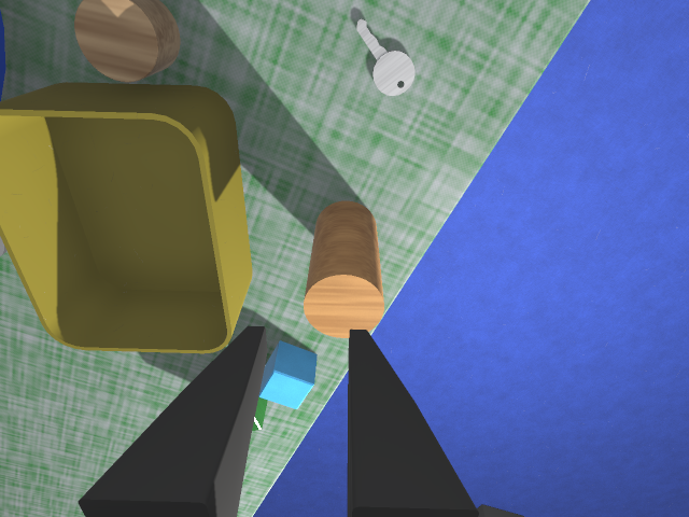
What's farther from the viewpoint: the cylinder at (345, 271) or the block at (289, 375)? The block is the farther one.
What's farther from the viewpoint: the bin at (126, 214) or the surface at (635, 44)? The surface at (635, 44) is the farther one.
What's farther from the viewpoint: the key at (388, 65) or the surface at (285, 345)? The surface at (285, 345) is the farther one.
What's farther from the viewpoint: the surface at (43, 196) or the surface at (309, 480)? The surface at (309, 480) is the farther one.
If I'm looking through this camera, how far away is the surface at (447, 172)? 11.1in, roughly.
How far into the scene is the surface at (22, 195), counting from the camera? The surface at (22, 195) sits about 9.8in away.
